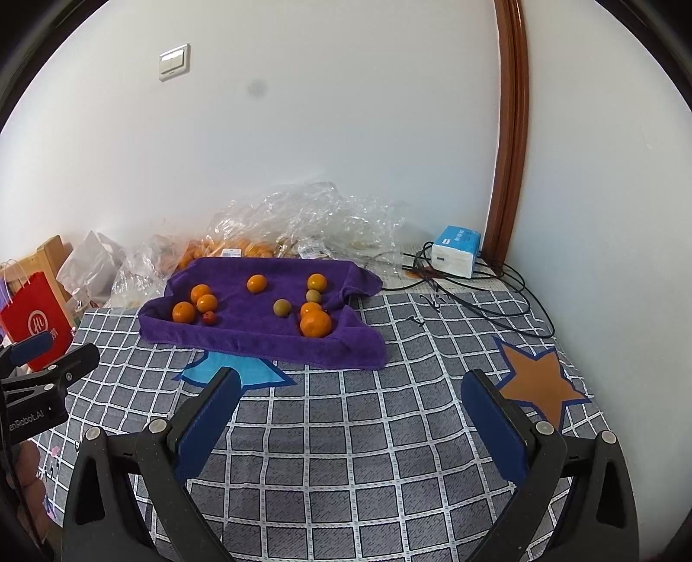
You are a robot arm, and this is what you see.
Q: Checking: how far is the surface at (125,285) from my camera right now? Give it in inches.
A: ~16.2 in
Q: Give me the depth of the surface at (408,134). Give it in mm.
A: ~509 mm
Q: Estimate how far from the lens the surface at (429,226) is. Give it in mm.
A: ~633 mm
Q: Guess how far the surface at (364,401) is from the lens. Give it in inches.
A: ~11.2 in
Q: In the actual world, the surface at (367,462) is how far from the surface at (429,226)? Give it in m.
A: ~0.558 m
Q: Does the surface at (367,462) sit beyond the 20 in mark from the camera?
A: No
